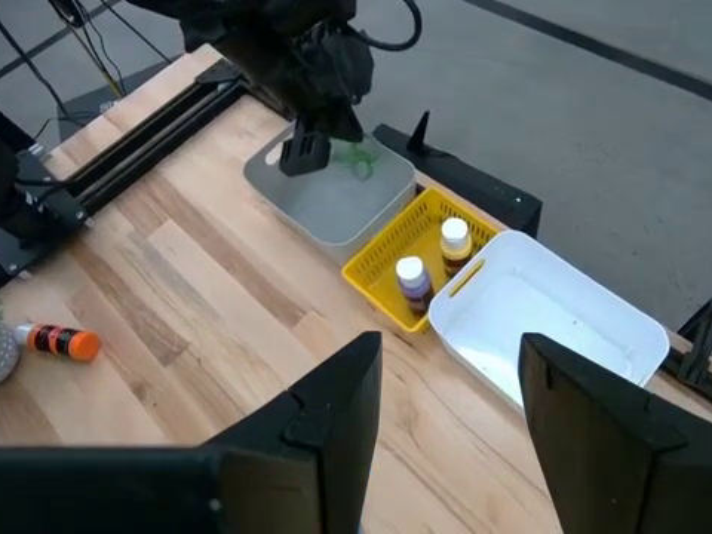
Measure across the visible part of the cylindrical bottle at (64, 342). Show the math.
Real span ≈ 10.9 cm
Opposite edges: (14, 333), (98, 348)
Apparent span = sqrt((98 - 14)^2 + (348 - 333)^2) = 85 px
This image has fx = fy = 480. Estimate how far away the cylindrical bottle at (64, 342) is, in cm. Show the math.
Distance from the camera = focal length * real span / apparent span = 480 * 10.9 / 85 = 61.6 cm
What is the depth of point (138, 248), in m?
0.664
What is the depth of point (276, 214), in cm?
66.0
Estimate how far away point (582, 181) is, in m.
1.670
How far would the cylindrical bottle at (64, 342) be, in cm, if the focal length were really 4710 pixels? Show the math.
Distance from the camera = focal length * real span / apparent span = 4710 * 10.9 / 85 = 604.0 cm
